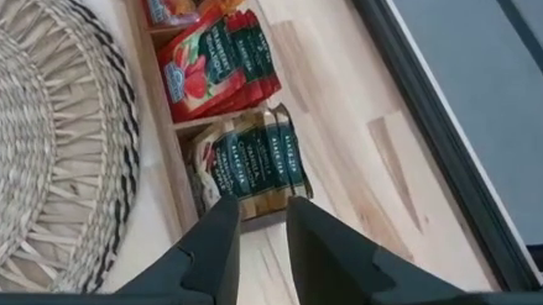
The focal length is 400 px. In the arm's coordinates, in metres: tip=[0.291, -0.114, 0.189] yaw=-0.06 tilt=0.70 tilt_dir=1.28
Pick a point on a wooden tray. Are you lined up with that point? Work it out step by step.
Wooden tray: pixel (176, 132)
Where the gripper would land if lowered straight down: (187, 251)
Error right in the picture ≈ -0.015 m
Error up in the picture ≈ 0.079 m
Picture right, in the arm's axes = (cos(yaw), sin(yaw)) = (cos(-0.06), sin(-0.06)) = (0.998, -0.060)
Picture up, in the arm's axes = (-sin(yaw), cos(yaw)) = (0.060, 0.998)
Move = error right * picture right + error up * picture up = -0.015 * (0.998, -0.060) + 0.079 * (0.060, 0.998) = (-0.010, 0.080) m
New position = tip + move = (0.291, -0.114) + (-0.010, 0.080) = (0.281, -0.034) m
Length of the move = sqrt((-0.010)^2 + 0.080^2) = 0.081 m
Lined up (within 0.02 m)? 0.081 >= 0.02, so no
